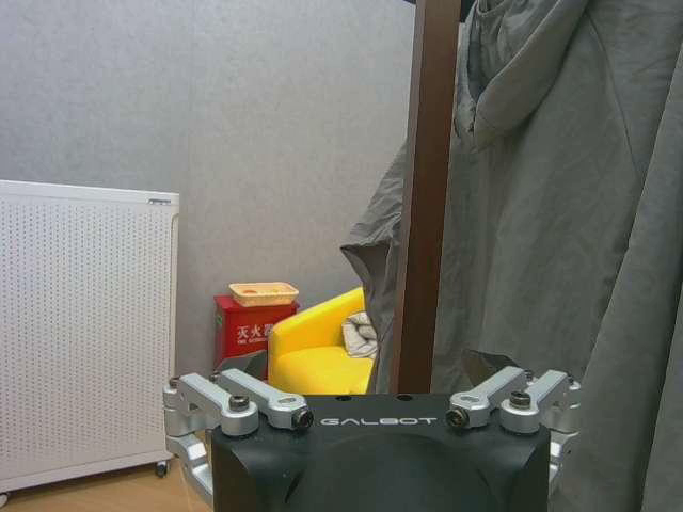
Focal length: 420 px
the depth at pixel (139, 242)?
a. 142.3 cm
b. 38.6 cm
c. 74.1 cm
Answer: a.
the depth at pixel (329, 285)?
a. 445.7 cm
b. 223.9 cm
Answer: b.
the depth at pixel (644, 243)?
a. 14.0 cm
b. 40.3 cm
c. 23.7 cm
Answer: c.
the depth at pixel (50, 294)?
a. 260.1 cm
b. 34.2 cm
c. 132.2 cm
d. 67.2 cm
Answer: c.
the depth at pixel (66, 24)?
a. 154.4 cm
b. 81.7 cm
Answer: a.
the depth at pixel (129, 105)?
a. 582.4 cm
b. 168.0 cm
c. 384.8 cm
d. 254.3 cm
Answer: b.
